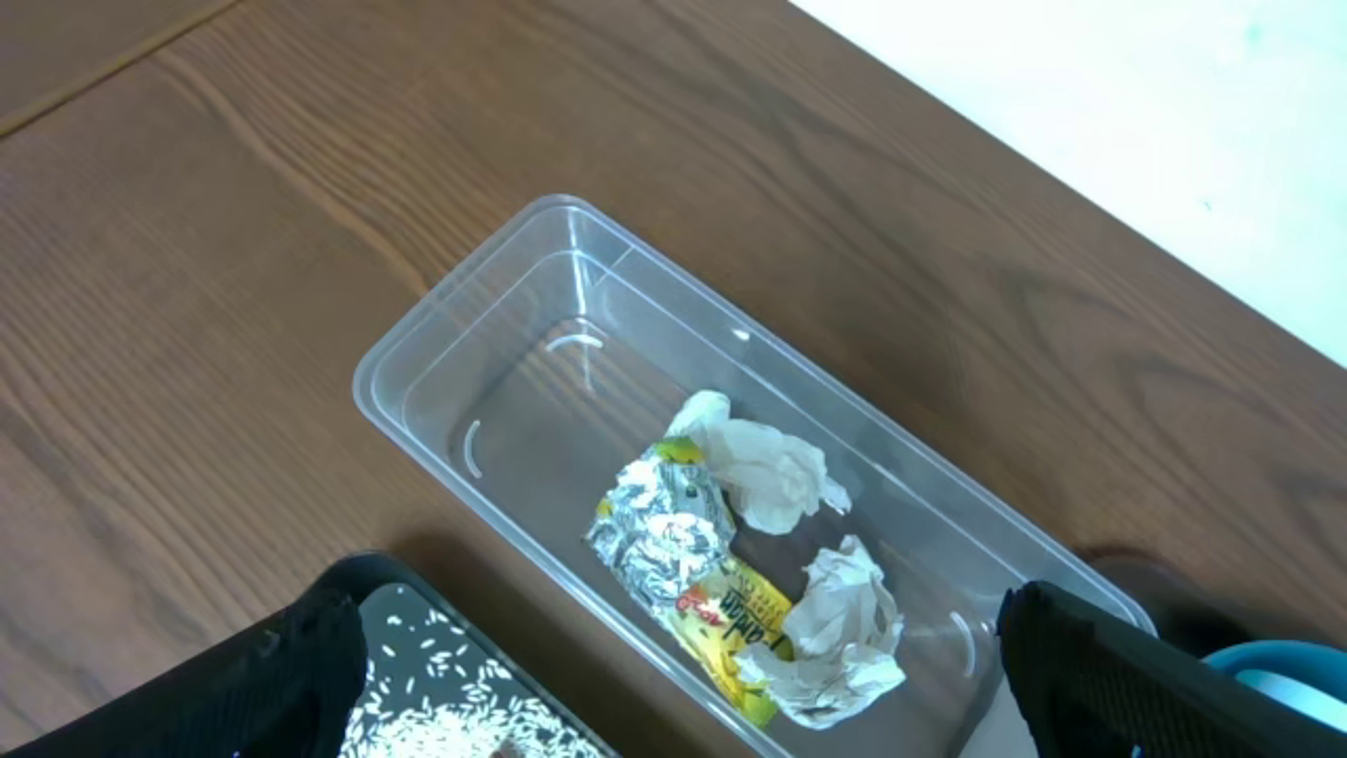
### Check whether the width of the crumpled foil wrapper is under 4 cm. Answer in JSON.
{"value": false}

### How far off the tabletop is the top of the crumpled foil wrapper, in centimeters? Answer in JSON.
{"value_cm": 5.0}

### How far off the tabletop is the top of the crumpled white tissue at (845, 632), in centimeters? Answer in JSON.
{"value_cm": 4.7}

